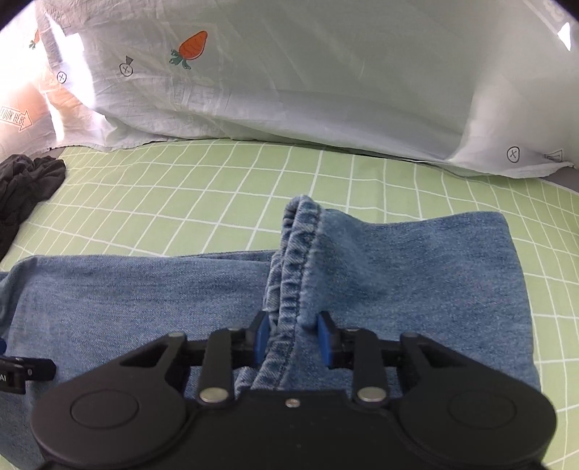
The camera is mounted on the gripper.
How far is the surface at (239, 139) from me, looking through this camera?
337mm or so.
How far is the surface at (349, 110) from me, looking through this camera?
269mm or so.
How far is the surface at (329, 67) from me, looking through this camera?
226mm or so.
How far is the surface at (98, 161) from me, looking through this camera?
356mm or so.
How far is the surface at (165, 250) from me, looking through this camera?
224mm or so.
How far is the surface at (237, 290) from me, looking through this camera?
177mm or so.
